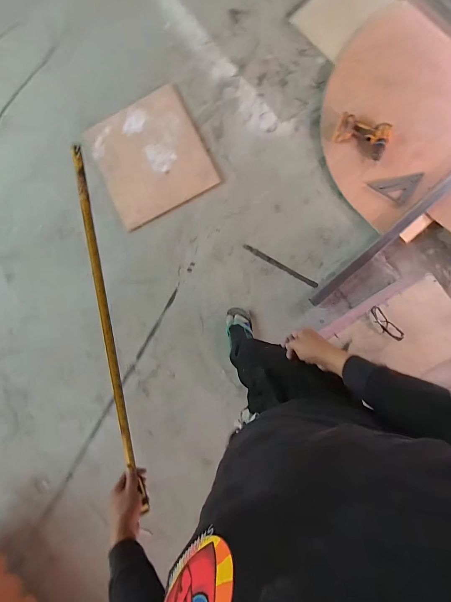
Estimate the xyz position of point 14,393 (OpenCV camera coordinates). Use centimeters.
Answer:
(-100.9, 44.2, 141.4)

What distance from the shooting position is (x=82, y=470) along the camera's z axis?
1.344 m

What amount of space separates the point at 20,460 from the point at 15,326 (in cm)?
62.6

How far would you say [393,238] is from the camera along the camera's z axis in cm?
127.2

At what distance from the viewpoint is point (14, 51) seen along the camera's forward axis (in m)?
1.448

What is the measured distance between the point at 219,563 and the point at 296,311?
1.136 meters

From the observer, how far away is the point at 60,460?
146.3 centimetres

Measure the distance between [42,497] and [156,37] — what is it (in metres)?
2.281

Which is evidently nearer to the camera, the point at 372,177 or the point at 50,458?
the point at 372,177

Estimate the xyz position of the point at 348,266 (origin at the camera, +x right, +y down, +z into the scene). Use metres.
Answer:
(0.544, -0.152, 1.303)

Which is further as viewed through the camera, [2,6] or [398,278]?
[2,6]

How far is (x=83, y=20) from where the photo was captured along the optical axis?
57.20 inches

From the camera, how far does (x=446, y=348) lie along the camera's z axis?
3.337 ft

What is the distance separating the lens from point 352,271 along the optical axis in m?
1.309

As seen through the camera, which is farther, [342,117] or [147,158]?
[147,158]

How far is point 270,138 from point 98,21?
1.052 m

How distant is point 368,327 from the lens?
1056mm

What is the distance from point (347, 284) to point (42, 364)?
143.6cm

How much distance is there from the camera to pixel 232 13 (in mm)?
1332

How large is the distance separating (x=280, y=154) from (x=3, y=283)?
4.788 feet

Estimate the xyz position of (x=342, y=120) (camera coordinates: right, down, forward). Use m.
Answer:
(0.484, -0.743, 1.218)
